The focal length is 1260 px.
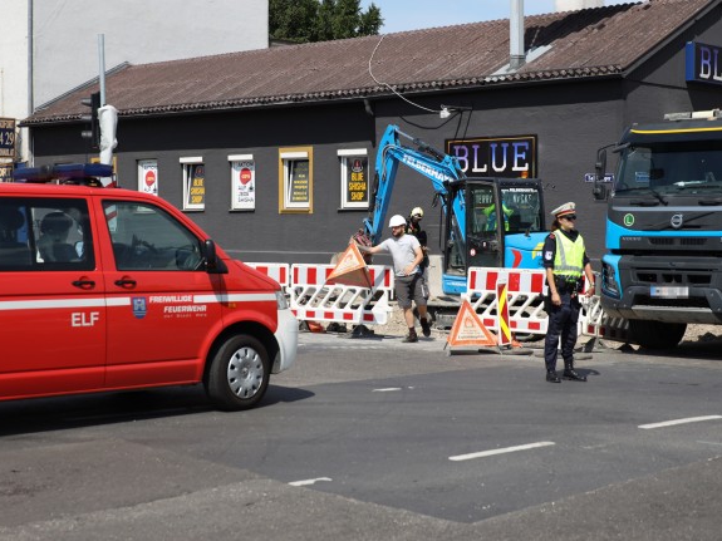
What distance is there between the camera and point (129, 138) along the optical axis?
124 ft

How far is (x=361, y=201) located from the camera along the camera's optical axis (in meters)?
32.2

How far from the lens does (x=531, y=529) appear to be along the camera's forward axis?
6.84 m

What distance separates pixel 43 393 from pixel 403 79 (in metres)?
21.7

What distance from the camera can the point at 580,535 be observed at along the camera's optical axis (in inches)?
264

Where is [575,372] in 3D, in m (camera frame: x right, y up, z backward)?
(2.41, -1.14, -14.16)

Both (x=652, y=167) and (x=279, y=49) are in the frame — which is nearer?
(x=652, y=167)

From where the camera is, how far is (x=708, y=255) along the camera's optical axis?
16.1m

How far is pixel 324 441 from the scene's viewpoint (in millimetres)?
9667

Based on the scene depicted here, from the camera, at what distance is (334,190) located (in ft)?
107

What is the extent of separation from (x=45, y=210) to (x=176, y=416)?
2.19m

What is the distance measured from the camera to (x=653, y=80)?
27.5 metres

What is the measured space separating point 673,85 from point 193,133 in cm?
1402

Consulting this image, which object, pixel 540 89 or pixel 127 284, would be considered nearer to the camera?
pixel 127 284

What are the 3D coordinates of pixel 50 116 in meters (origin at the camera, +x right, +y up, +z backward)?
(-9.44, 4.70, -38.52)

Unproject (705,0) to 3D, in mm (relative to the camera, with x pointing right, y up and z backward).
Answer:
(7901, 6200, -28934)

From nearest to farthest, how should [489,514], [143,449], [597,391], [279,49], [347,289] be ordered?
[489,514] → [143,449] → [597,391] → [347,289] → [279,49]

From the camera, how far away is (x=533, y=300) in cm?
1821

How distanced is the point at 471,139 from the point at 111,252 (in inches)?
772

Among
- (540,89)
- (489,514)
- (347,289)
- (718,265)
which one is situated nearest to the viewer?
(489,514)

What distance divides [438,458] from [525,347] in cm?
916

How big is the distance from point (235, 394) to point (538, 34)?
21.5 meters

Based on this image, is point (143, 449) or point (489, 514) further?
point (143, 449)
